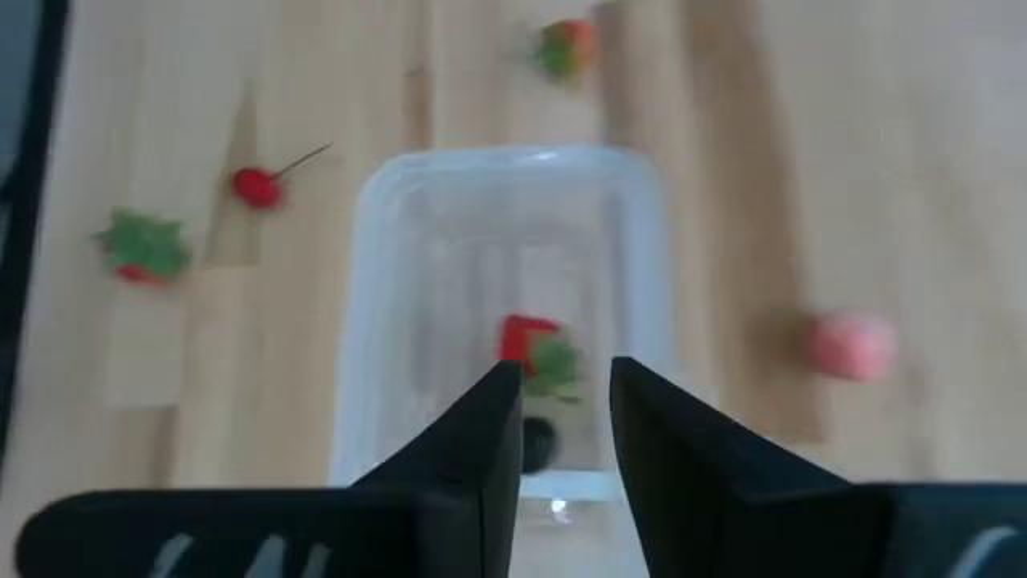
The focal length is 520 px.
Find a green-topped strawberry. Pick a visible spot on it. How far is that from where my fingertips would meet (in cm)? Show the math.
Where the fingertips would meet: pixel (573, 380), depth ≈ 10.9 cm
Green-topped strawberry: pixel (140, 243), depth ≈ 26.0 cm
Ahead = object depth − fingertip depth = 26.0 − 10.9 = 15.1 cm
Right of the fingertips ≈ -20.3 cm
Down from the fingertips ≈ -4.3 cm
Total distance = √(ahead² + right² + down²) = √(15.1² + (-20.3)² + (-4.3)²) = 25.7 cm
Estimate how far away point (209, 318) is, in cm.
27.2
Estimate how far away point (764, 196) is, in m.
0.250
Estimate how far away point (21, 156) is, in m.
0.306
